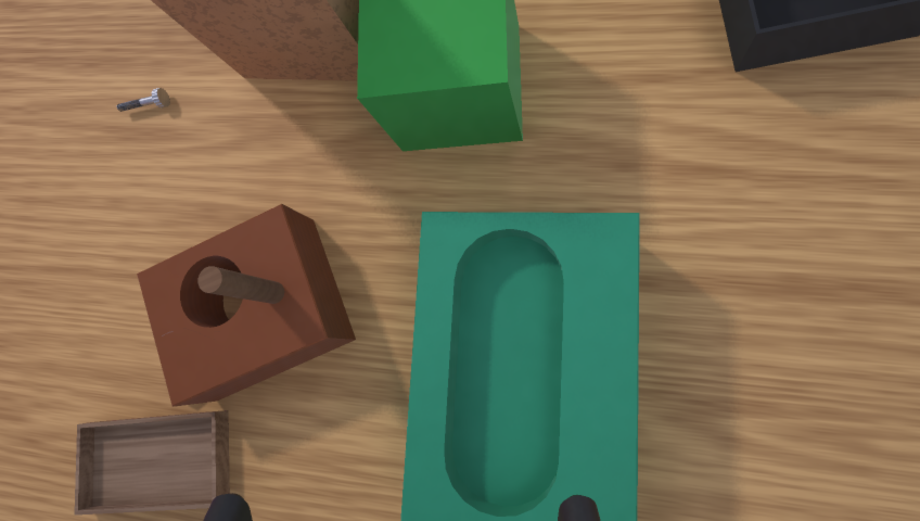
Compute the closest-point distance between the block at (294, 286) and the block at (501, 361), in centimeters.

~3.8 centimeters.

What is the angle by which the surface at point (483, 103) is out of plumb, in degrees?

~0 deg.

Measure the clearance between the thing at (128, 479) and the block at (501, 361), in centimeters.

~9.1 centimeters.

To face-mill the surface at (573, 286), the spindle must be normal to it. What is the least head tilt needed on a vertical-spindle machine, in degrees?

~0 deg.

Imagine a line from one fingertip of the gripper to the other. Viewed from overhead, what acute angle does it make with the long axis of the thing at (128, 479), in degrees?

~6 deg.

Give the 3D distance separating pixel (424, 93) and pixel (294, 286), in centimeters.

~9.2 centimeters.

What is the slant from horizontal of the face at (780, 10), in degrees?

~0 deg.

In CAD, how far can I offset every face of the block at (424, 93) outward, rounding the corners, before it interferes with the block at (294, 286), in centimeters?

~5.2 centimeters.

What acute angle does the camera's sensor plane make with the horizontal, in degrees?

~15 deg.

